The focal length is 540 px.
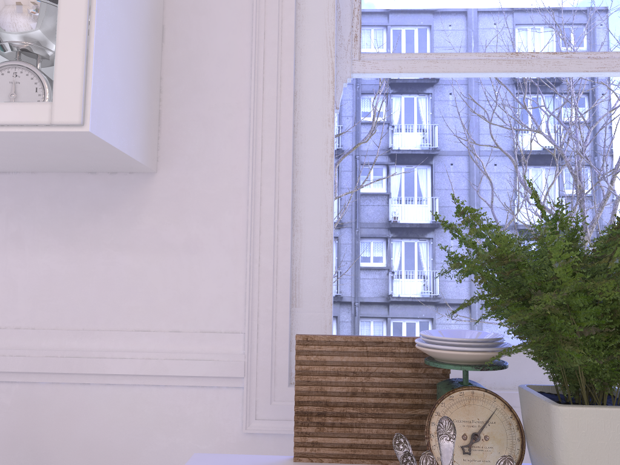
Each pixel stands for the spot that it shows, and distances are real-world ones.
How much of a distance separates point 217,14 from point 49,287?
84cm

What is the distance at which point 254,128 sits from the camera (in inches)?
54.5

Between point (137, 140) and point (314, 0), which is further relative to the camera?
point (314, 0)

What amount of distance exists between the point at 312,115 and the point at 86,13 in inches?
23.7

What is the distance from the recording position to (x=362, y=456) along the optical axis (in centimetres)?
101

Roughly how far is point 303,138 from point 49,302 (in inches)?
30.8

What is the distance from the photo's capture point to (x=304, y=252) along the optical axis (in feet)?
4.59

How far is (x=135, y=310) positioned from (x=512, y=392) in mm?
960

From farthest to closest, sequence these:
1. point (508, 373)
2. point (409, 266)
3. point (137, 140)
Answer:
point (409, 266) → point (508, 373) → point (137, 140)

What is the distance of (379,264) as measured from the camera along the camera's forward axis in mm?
4672

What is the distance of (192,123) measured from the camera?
55.5 inches

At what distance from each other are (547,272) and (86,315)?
112cm

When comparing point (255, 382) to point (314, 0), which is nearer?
point (255, 382)

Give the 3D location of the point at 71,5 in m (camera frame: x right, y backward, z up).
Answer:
(-0.46, -1.03, 0.44)

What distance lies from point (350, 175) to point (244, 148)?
3.42 m

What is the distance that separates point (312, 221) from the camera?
4.61 feet

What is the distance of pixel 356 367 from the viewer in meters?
1.02

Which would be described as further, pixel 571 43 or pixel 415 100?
pixel 415 100

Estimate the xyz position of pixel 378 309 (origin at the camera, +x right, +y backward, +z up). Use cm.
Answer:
(59, -464, -66)

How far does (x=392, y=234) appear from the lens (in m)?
4.69

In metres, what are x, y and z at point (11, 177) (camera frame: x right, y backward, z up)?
(-0.79, -1.42, 0.15)

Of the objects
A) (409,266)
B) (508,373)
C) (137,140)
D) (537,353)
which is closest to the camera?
(537,353)

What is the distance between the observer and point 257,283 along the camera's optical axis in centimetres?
135
